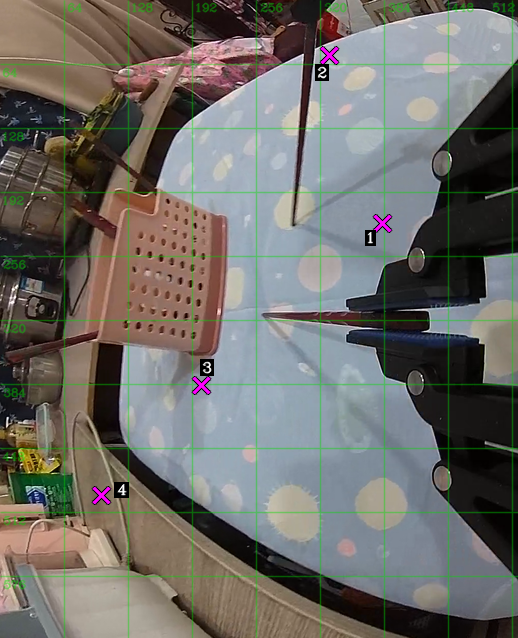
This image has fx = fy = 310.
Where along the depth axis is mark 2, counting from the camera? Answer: About 0.325 meters.
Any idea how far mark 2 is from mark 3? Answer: About 0.500 meters.
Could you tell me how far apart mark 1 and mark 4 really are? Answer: About 0.579 meters.
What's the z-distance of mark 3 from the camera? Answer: About 0.380 meters.
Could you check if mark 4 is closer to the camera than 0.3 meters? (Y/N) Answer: N.
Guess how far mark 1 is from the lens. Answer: About 0.253 meters.
